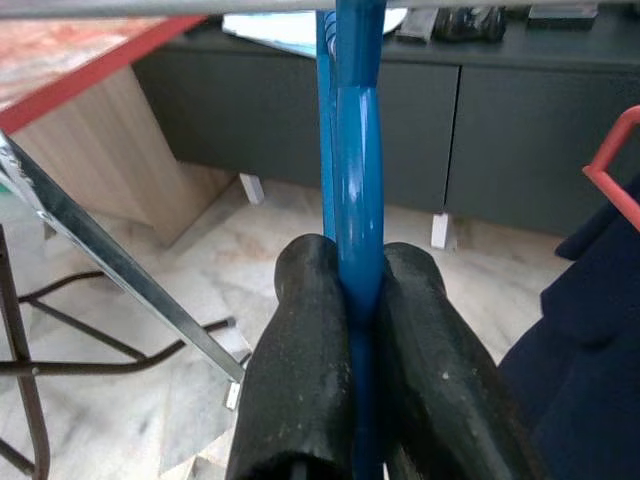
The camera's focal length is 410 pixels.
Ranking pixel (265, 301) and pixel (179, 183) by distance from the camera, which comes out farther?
pixel (179, 183)

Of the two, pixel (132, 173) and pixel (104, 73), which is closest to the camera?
pixel (104, 73)

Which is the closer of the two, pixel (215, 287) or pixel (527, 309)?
pixel (527, 309)

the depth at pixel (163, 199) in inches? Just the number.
44.8

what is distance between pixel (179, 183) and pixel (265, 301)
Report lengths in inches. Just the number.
17.6

